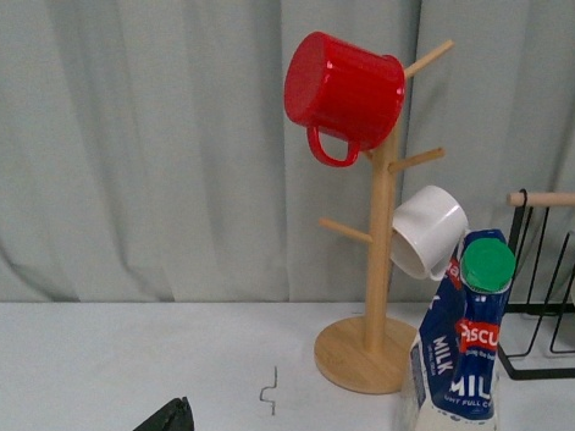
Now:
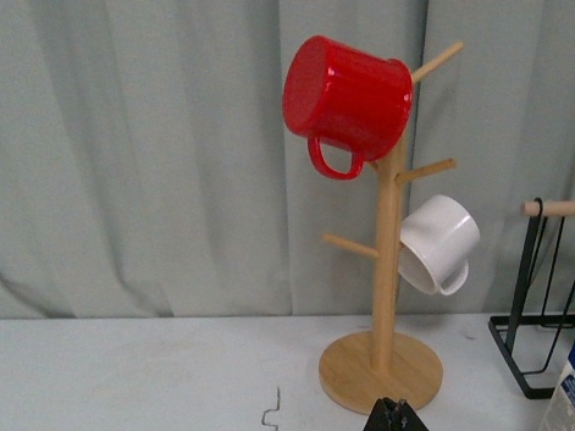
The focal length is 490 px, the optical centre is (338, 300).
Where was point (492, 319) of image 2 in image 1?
hidden
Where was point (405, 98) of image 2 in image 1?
[398, 91]
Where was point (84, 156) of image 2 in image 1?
[93, 144]
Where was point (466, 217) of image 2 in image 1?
[456, 207]
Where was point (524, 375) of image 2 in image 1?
[509, 358]
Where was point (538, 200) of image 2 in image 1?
[523, 191]
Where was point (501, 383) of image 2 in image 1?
hidden
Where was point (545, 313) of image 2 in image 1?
[530, 301]
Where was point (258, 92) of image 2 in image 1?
[260, 85]
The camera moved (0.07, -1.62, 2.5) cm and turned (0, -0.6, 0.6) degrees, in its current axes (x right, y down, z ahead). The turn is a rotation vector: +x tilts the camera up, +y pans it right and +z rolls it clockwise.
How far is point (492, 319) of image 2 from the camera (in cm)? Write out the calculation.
Match in image 1: hidden, so can't triangulate
Depth: about 57.6 cm
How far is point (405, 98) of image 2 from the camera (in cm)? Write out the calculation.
Match in image 1: (398, 91)
Lens distortion: small
With the camera's turn undone = (398, 91) rotated by (0, 0.6, -0.6) degrees = (401, 90)
Parallax in y = 90 - 98 = -8 px, too small to triangulate
Depth: about 33.4 cm
